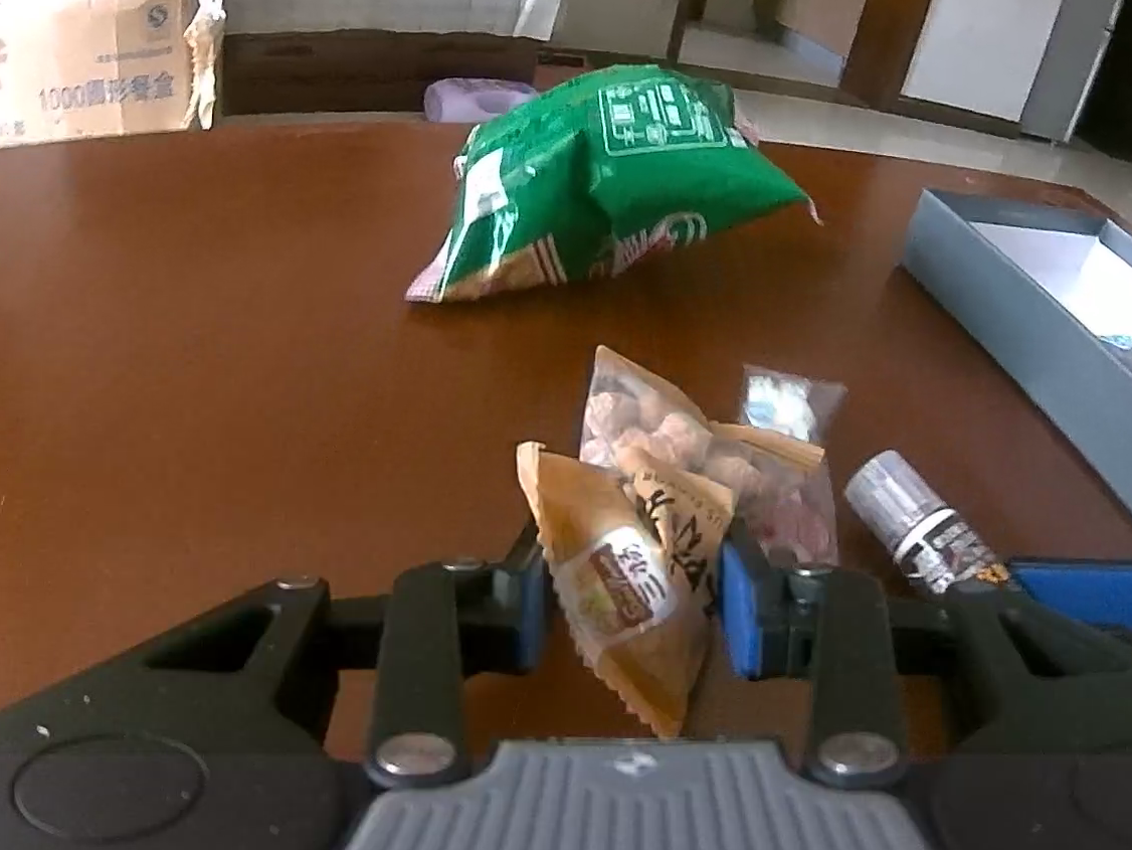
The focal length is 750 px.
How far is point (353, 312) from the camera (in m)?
0.242
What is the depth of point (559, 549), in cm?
13.4
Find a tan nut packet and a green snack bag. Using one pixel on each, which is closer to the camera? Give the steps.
Tan nut packet: pixel (631, 539), depth ≈ 13.8 cm
Green snack bag: pixel (631, 163), depth ≈ 24.6 cm
Depths: 13.8 < 24.6
Closer to the camera: tan nut packet
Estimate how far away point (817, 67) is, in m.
3.201
